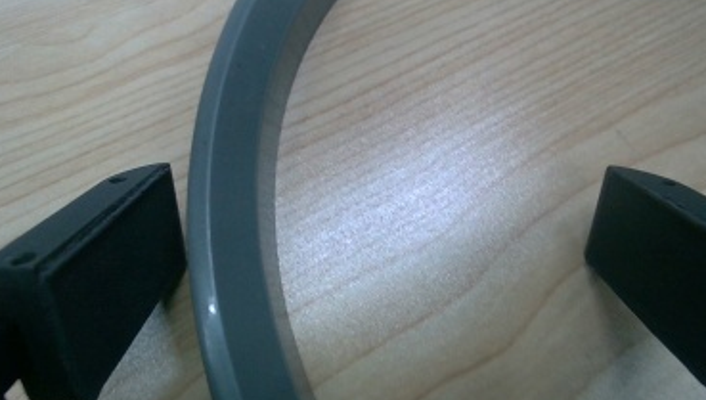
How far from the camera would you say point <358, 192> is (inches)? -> 4.0 inches.
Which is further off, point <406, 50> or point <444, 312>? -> Point <406, 50>.
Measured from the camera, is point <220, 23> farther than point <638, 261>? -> Yes.
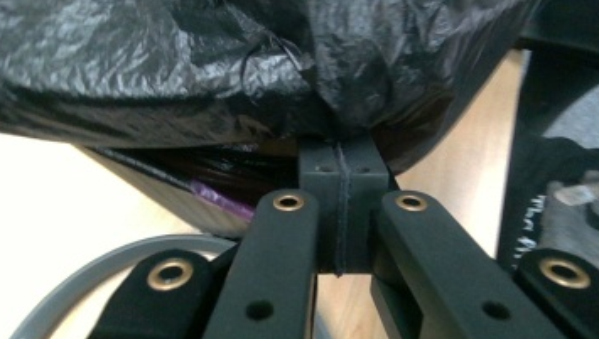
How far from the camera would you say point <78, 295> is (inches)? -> 11.9 inches.
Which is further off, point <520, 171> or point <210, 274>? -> Point <520, 171>.
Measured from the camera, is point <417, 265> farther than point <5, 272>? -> No.
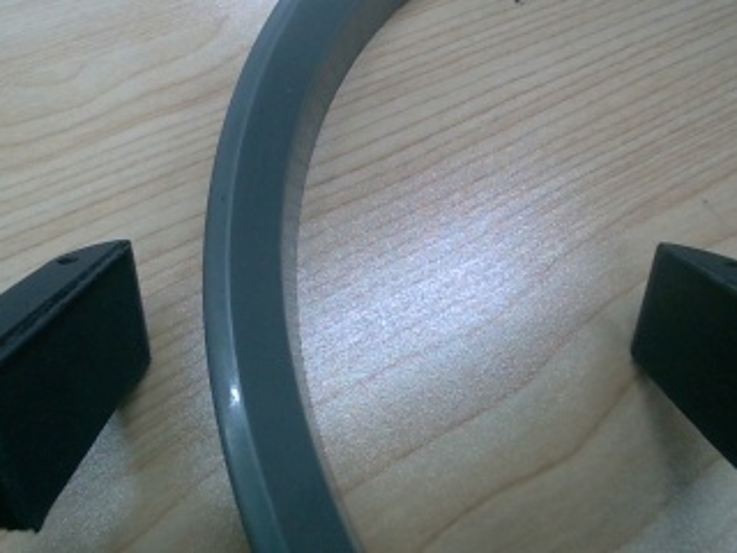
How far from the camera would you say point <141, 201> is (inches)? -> 4.3 inches.
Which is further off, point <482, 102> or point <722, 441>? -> Point <482, 102>.
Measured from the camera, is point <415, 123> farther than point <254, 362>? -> Yes.
